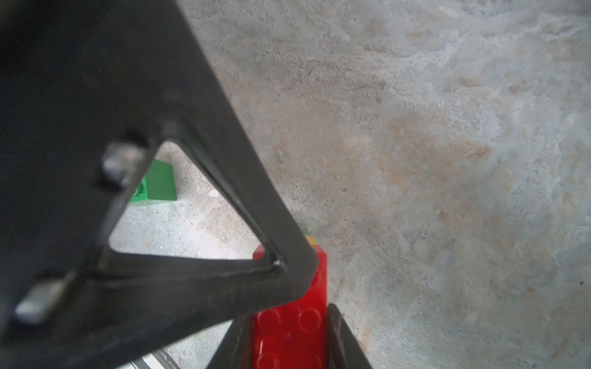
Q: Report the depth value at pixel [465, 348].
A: 17.9 cm
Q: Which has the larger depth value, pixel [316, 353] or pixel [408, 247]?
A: Pixel [408, 247]
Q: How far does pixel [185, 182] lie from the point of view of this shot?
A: 19.0 cm
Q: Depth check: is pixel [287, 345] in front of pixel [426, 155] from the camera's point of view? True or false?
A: True
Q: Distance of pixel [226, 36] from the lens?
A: 19.7 cm
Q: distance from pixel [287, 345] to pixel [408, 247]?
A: 15.0 cm
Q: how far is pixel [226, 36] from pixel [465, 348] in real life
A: 34.0 cm
